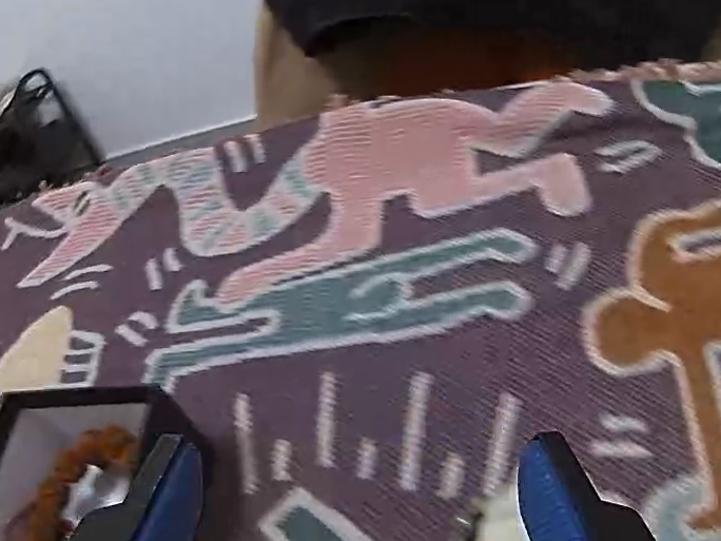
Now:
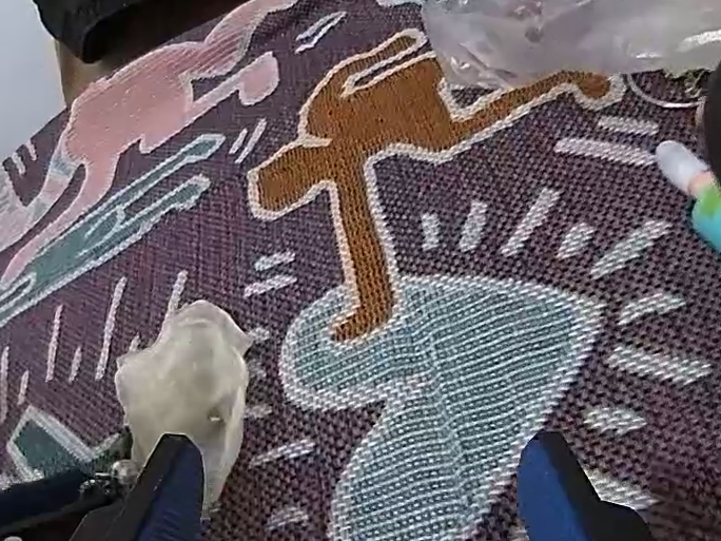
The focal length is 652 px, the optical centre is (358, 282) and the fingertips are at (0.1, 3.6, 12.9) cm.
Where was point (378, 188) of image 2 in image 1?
out of view
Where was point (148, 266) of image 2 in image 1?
[460, 371]
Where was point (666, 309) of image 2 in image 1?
out of view
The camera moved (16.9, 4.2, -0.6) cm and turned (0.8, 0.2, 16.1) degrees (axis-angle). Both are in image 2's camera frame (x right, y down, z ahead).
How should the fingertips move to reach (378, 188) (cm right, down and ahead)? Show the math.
Match in image 1: out of view, so can't triangulate
Depth by eye ≈ 27.5 cm
Right of the camera = (x - centre x) · depth / focal length = (378 - 358) · 27.5 / 652 = 0.8 cm
Down from the camera = (y - centre y) · depth / focal length = (188 - 282) · 27.5 / 652 = -4.0 cm
From the fingertips = (right, down, depth) - fingertips = (0.8, -4.0, 27.5) - (0.1, 3.6, 12.9) = (0.7, -7.6, 14.6) cm
Between the fingers? no
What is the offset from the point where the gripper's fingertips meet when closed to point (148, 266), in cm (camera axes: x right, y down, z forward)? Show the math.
Match in image 1: (460, 371)
Lens distortion: small
Without the rotation = (460, 371) rotated by (-0.8, -0.2, -16.1) degrees = (480, 349)
Parallax in x = 480 - 148 = 332 px
Pixels from centre = 480 - 358 = 122 px
Depth = (focal length · move right - pixels from centre · move ahead) / parallax = (652 · 16.9 - 122 · (-0.6)) / 332 = (11018.8 - (-73.2)) / 332 = 11092 / 332 = 33.4 cm
Right of the camera ≈ -11.2 cm
Down from the camera ≈ -0.9 cm
From the fingertips = (right, down, depth) - fingertips = (-11.2, -0.9, 33.4) - (0.1, 3.6, 12.9) = (-11.3, -4.5, 20.5) cm
Between the fingers? no
